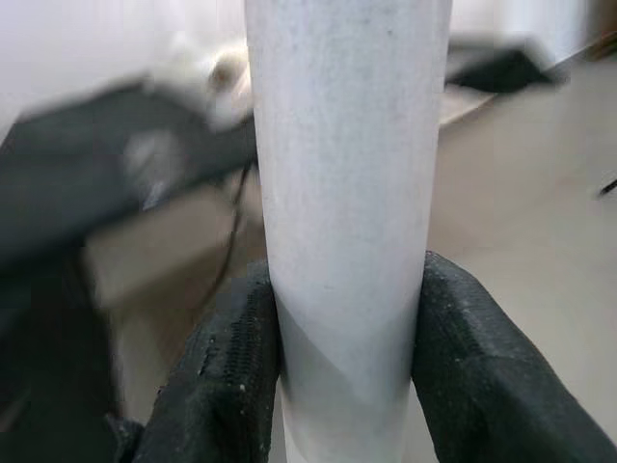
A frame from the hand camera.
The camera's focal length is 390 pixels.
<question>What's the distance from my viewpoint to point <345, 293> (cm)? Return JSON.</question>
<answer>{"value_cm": 6.8}</answer>
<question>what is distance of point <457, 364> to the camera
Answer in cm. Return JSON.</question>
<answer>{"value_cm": 6.1}</answer>
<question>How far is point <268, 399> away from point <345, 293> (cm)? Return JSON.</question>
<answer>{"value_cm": 2.3}</answer>
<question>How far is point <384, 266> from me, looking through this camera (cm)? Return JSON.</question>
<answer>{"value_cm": 6.7}</answer>
